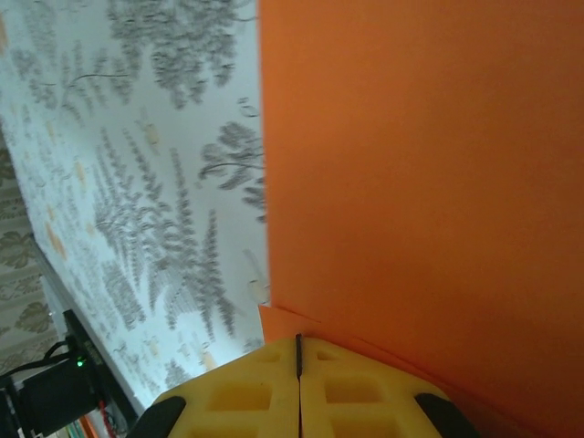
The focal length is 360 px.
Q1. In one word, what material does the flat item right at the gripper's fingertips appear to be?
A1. Paper

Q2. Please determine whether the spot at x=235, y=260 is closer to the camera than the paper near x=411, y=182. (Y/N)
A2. N

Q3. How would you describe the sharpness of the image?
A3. Slightly soft and grainy

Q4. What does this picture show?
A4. A yellow gripper is at the edge of flat orange sheets lying on a white surface printed with grey leaves and plants, with a black device with a green light at the lower left.

